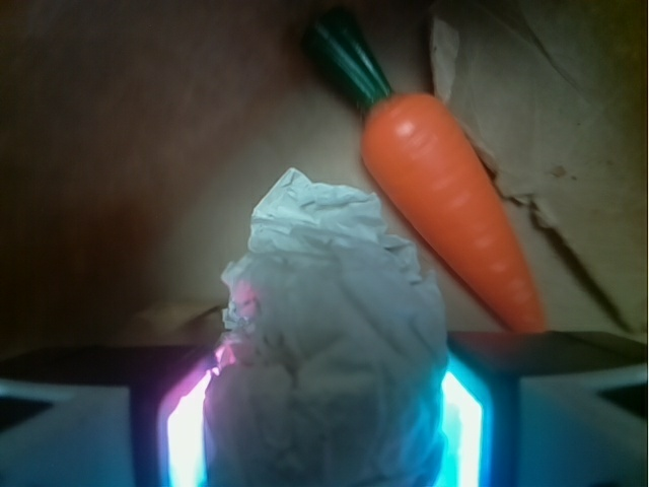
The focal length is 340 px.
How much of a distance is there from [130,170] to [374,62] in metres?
0.08

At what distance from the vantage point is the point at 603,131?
0.12 meters

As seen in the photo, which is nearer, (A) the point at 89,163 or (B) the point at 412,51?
(A) the point at 89,163

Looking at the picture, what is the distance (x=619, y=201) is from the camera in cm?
11.8

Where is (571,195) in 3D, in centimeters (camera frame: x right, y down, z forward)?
(9.8, -2.0, 11.8)

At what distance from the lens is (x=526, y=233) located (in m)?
0.12

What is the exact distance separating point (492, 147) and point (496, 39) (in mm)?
44

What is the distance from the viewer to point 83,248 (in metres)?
0.10

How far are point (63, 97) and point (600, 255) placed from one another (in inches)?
6.74

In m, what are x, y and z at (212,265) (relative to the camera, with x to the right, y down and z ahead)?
(-0.033, 0.006, 0.114)

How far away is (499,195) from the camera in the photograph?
0.12m

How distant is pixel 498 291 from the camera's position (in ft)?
0.33

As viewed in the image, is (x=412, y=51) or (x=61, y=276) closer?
(x=61, y=276)

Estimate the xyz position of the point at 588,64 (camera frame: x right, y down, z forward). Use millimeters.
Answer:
(107, -70, 115)

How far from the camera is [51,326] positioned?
9.9 cm

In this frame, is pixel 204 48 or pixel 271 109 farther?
pixel 271 109

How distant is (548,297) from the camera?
0.12 meters

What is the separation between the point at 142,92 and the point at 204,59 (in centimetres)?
2.0

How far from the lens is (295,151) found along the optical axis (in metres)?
0.12

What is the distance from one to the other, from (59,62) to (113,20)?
0.01 meters

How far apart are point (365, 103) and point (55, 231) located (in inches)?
3.86
